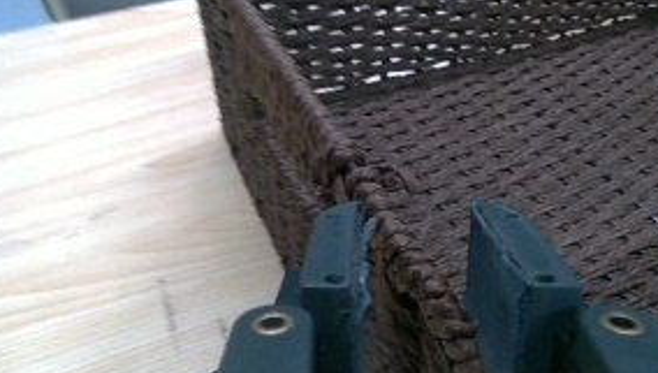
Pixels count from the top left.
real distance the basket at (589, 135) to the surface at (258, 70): 21 cm
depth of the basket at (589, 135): 29 cm
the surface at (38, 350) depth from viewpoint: 22 cm
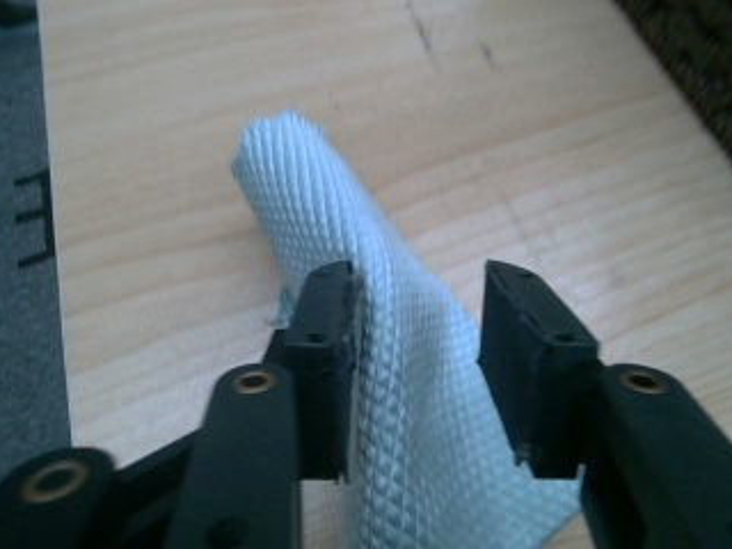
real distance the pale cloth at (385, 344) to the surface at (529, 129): 12 cm
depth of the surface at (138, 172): 17 cm
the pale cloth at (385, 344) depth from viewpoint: 9 cm
